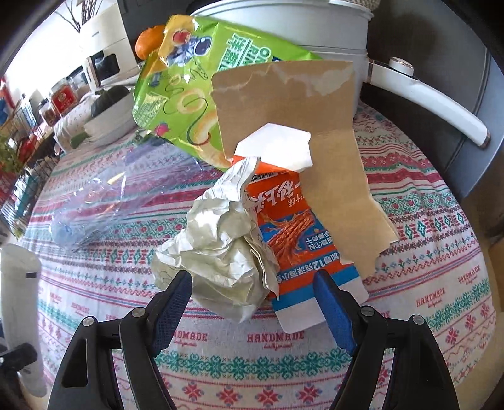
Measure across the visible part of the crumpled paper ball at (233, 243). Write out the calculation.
Actual size ≈ 6.3 cm
Edge pixels: (190, 209), (276, 277)
Size in pixels = sqrt((276 - 190)^2 + (277 - 209)^2) = 110 px
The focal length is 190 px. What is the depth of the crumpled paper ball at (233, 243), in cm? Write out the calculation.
Depth = focal length * actual size / size in pixels = 190 * 6.3 / 110 = 10.9 cm
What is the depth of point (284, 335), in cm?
11.8
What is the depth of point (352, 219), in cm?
15.4
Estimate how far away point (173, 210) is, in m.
0.188
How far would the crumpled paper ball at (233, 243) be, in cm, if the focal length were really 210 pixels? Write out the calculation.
Depth = focal length * actual size / size in pixels = 210 * 6.3 / 110 = 12.0 cm
